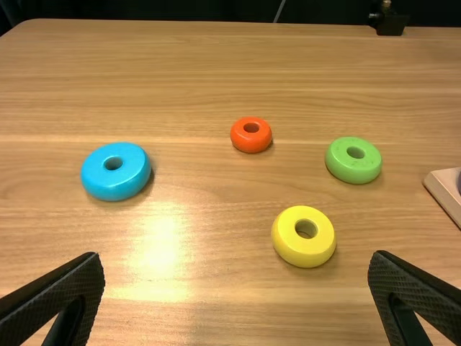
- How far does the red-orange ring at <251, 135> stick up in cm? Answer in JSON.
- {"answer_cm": 2.0}
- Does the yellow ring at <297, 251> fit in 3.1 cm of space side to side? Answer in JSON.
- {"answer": false}
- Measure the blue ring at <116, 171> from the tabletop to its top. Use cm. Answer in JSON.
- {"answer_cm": 2.2}
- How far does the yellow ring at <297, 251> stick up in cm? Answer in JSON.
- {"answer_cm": 2.0}
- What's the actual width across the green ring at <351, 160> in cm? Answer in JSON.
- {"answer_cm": 5.1}
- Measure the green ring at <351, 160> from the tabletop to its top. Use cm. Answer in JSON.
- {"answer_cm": 2.0}
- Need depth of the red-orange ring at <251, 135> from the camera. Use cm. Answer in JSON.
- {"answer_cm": 28.4}
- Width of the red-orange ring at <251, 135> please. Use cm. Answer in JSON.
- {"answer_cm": 4.2}
